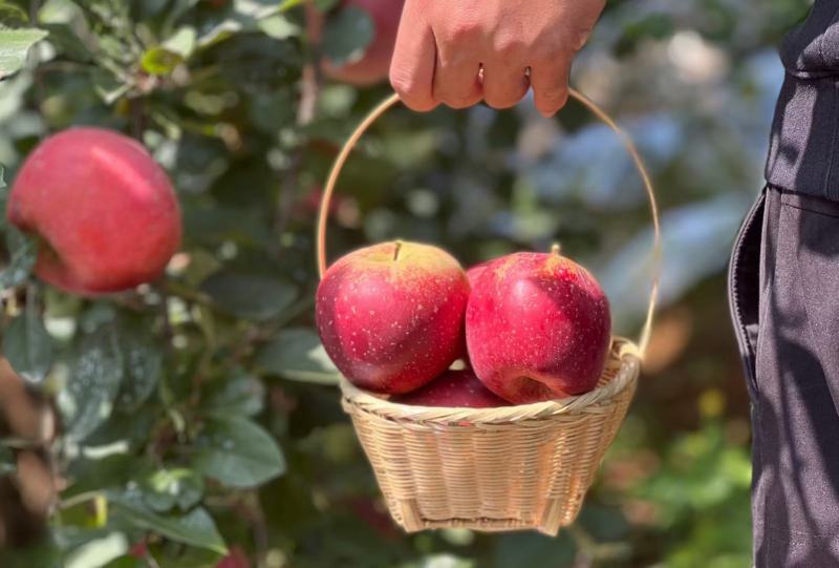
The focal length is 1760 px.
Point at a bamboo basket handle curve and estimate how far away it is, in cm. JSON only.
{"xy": [574, 95], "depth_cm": 89.9}
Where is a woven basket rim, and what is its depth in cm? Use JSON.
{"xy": [503, 413], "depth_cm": 82.7}
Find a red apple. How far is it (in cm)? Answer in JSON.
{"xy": [97, 210], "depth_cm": 97.0}
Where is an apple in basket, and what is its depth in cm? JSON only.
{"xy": [537, 327], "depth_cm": 85.1}
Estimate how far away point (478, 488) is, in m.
0.87
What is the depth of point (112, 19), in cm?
106.8
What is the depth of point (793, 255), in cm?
77.5
